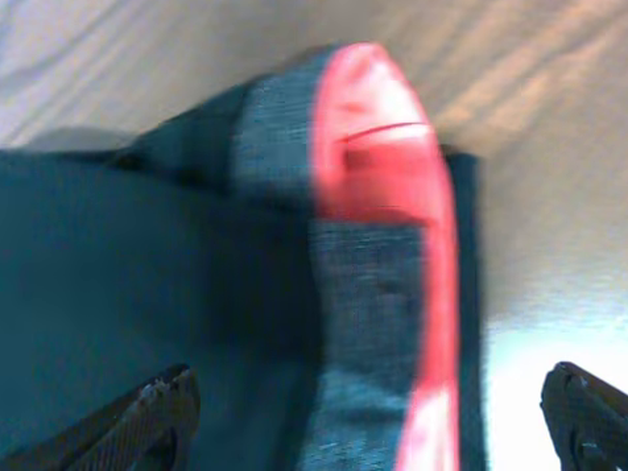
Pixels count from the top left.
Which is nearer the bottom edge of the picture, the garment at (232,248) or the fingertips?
the fingertips
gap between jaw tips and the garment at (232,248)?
3.8 inches
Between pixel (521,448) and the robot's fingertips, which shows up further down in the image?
pixel (521,448)
